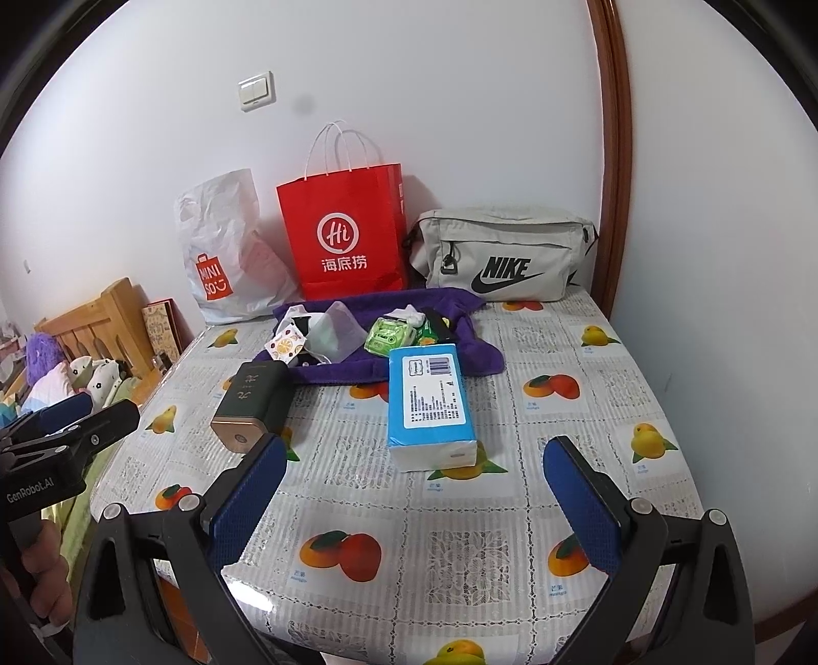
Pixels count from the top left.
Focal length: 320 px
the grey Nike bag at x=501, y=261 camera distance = 56.7 centimetres.
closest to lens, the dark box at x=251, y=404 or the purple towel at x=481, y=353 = The dark box.
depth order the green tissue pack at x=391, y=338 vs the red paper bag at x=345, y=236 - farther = The red paper bag.
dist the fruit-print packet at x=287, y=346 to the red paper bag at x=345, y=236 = 24.9 centimetres.
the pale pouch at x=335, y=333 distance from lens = 51.7 centimetres.
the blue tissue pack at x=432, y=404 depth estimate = 33.8 centimetres.
